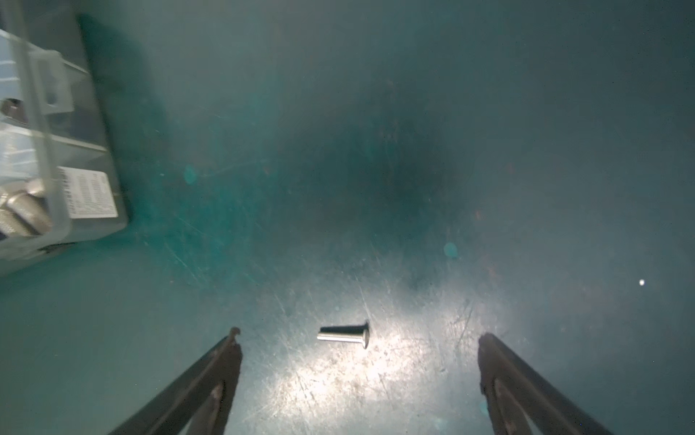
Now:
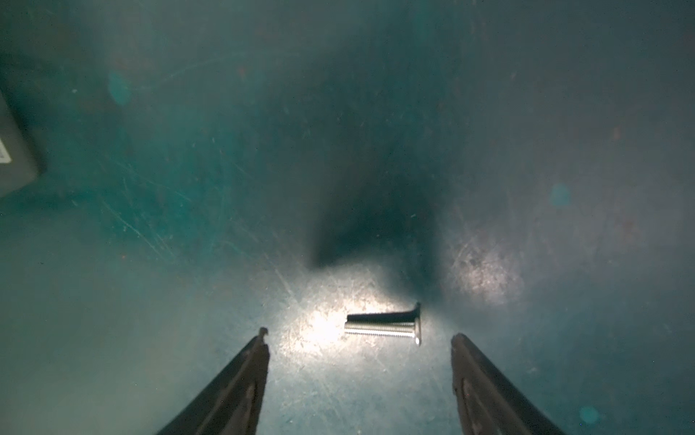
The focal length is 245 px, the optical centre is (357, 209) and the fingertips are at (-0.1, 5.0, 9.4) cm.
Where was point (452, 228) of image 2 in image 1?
[388, 269]
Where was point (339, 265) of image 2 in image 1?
[316, 291]
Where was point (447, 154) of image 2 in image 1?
[384, 222]
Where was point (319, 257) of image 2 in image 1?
[304, 285]
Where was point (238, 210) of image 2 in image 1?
[254, 252]
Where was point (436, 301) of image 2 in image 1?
[379, 318]
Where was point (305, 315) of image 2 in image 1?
[292, 327]
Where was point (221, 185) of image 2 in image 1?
[245, 235]
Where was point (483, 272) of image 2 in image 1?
[409, 298]
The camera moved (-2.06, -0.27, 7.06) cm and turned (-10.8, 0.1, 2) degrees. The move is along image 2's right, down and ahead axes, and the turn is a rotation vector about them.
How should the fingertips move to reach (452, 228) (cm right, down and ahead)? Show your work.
Match in image 1: (388, 269)
Lens distortion: small
Without the rotation = (388, 269) rotated by (10.8, -0.1, -2) degrees = (388, 221)
Shift in x = 388 − 452 = -64 px
Pixels from centre = 388 − 357 = 31 px
Depth = (focal length × move right − pixels from centre × move ahead) ÷ shift = (245 × (-2.06) − 31 × 7.06) ÷ (-64) = (-504.7 − 218.86) ÷ (-64) = -723.56 ÷ (-64) = 11.3 cm
Right of the camera = (x − centre x) × depth ÷ focal length = (452 − 357) × 11.3 ÷ 245 = 4.4 cm
Down from the camera = (y − centre y) × depth ÷ focal length = (228 − 209) × 11.3 ÷ 245 = 0.9 cm
Offset = (right, down, depth) − fingertips = (4.4, 0.9, 11.3) − (-0.1, 5.0, 9.4) = (4.5, -4.1, 1.9) cm
Between the fingers? no
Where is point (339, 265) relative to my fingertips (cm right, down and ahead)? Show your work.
Match in image 1: (316, 291)
Lens distortion: small, but non-square pixels can throw off triangulation
Depth ≈ 12.3 cm
Right of the camera ≈ -0.9 cm
Down from the camera ≈ 2.6 cm
Offset = (right, down, depth) − fingertips = (-0.9, 2.6, 12.3) − (-0.1, 5.0, 9.4) = (-0.8, -2.4, 2.9) cm
Between the fingers? no
